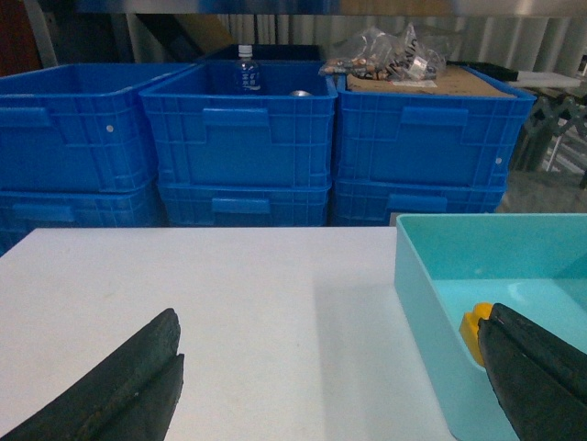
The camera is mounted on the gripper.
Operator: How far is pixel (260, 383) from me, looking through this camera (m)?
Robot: 0.367 meters, roughly.
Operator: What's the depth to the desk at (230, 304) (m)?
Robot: Depth: 0.469 meters.
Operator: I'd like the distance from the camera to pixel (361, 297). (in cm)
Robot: The camera is 48.0 centimeters from pixel (361, 297).
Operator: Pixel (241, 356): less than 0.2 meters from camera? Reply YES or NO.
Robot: NO.
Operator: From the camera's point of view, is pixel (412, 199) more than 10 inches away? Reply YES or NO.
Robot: YES.
